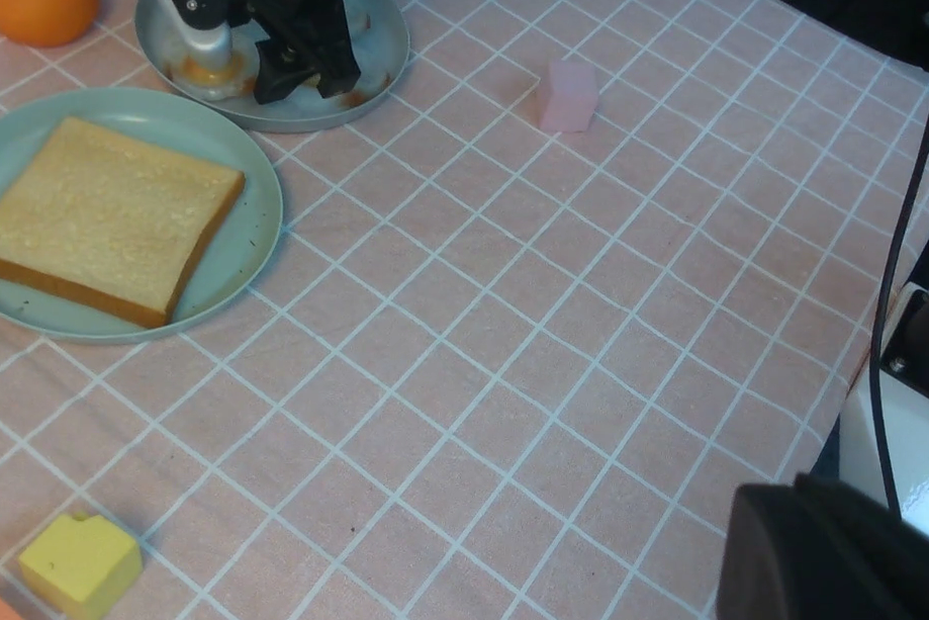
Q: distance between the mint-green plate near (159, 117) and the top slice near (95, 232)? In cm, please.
12.7
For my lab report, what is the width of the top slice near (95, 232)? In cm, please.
11.5
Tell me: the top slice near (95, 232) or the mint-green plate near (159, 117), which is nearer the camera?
top slice
